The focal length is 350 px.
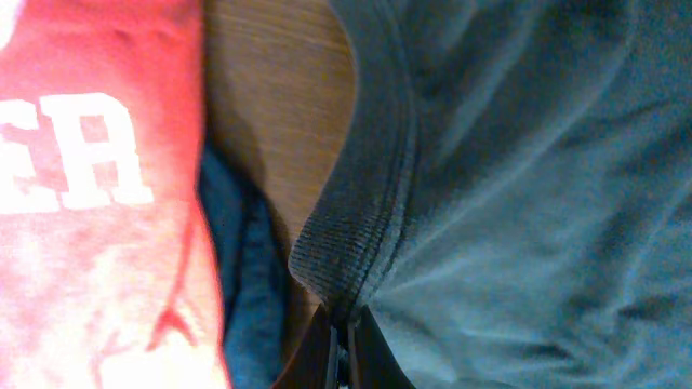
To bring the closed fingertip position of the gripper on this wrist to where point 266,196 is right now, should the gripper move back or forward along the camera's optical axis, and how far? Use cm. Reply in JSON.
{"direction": "forward", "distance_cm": 10.5}

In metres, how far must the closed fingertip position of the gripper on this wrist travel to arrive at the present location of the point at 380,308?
0.130

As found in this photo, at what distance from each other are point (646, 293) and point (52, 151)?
37.0 centimetres

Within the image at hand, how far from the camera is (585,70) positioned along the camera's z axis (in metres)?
0.203

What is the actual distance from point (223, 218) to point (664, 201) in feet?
0.918

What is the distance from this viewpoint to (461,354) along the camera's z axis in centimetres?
23.4

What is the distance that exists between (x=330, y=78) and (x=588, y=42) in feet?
0.489

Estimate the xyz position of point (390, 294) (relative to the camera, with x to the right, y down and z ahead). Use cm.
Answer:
(2.7, 6.1, 21.7)

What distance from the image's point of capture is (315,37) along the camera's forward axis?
0.611 ft

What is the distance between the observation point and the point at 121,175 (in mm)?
164

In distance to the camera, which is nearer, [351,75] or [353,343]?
[353,343]

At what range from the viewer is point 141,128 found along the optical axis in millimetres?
160

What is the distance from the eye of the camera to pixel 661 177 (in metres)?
0.226

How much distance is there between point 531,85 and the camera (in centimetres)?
20.4

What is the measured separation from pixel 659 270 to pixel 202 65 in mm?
325

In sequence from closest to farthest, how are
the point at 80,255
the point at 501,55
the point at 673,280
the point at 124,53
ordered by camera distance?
1. the point at 124,53
2. the point at 80,255
3. the point at 501,55
4. the point at 673,280

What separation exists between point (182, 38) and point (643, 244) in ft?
1.013

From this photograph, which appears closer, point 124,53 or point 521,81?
point 124,53

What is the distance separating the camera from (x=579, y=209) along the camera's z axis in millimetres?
229

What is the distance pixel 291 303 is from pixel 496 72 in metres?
0.182

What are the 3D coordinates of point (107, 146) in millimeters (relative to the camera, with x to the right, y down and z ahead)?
(-110, -22, 160)

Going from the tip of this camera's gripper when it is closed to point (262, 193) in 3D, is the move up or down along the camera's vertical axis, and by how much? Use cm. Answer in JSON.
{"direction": "up", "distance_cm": 3.4}

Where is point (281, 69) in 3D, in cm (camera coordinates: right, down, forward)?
(-3.5, -6.7, 18.8)

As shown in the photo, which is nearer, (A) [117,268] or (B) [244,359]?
(A) [117,268]

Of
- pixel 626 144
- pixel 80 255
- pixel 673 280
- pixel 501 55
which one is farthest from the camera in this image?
pixel 673 280

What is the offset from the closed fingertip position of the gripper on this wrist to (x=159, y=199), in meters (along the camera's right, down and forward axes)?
(-0.090, -0.032, 0.074)

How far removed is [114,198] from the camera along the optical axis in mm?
166
